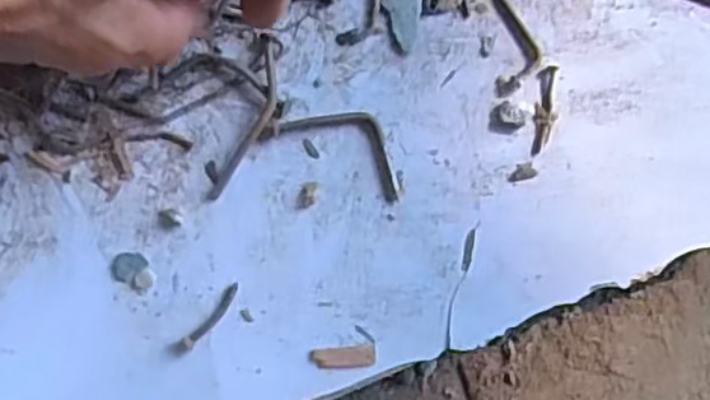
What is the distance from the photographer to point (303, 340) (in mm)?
320

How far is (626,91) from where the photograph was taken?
0.33 meters

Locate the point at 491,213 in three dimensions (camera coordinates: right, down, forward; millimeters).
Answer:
(55, 5, 328)

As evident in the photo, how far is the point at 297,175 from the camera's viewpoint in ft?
1.06

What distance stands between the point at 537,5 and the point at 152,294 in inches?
7.69

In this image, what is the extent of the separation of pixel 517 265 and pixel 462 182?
0.04 metres

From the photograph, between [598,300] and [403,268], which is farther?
[598,300]

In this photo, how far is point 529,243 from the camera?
1.073 feet

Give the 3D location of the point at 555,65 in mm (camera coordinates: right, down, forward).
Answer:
(81, -54, 331)

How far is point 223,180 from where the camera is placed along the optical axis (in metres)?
0.32

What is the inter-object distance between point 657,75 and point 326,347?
0.17m

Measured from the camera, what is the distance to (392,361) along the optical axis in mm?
320

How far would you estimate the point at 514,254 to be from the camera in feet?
1.07

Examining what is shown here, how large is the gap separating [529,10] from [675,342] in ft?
0.53

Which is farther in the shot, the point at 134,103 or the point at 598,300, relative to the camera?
the point at 598,300

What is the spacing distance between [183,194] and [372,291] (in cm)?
8.4

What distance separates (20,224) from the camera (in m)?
0.31

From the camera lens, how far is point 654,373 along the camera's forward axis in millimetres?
365

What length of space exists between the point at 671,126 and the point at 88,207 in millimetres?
235

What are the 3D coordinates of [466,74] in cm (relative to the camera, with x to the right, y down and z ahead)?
(4.6, -5.1, 33.3)
